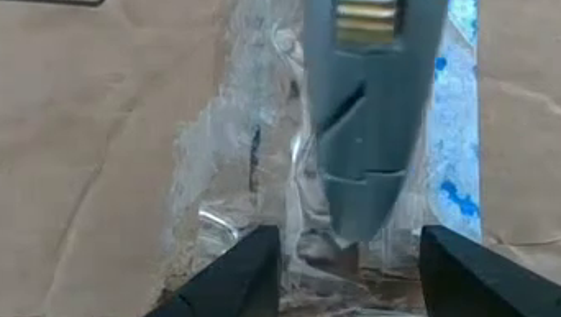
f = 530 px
Of the surface at (520, 245) and the surface at (323, 27), the more distant from the viewpoint is the surface at (520, 245).
The surface at (456, 220) lies at roughly 4.2 inches from the camera.
The estimated depth of the surface at (450, 240) from the camera is 3.8 inches.
